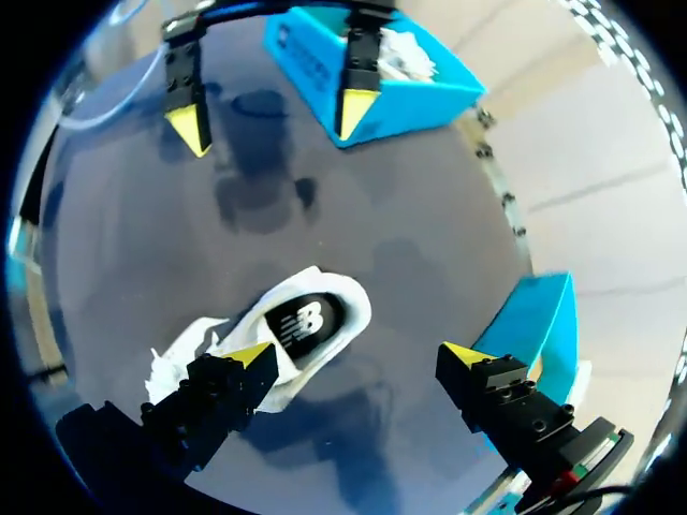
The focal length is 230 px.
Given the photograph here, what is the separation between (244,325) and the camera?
161mm

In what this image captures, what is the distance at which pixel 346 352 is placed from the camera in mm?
279

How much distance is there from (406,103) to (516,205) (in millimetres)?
2072

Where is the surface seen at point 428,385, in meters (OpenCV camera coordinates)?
(0.115, 0.200, 0.321)

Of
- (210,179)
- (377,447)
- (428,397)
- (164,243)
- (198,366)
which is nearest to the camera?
(198,366)

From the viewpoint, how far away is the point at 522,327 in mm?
314

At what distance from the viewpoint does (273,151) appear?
274 millimetres

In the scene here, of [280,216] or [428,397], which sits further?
[428,397]

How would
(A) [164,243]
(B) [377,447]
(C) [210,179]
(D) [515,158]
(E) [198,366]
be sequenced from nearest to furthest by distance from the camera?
(E) [198,366]
(A) [164,243]
(C) [210,179]
(B) [377,447]
(D) [515,158]

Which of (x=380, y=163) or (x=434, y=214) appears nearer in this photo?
(x=380, y=163)

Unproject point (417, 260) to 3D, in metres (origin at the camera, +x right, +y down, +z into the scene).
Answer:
(0.088, -0.006, 0.337)

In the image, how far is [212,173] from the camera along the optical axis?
23.9cm

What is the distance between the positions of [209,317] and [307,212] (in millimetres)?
181

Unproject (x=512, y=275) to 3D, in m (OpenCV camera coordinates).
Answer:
(0.358, 0.027, 0.439)

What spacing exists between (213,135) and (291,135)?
12.2cm

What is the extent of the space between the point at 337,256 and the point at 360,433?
0.266 meters

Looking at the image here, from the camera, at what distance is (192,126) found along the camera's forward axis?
85 millimetres

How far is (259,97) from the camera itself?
272 millimetres

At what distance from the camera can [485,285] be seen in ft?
1.295

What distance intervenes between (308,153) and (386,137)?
0.482 ft

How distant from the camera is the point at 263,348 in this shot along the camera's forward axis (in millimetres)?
94
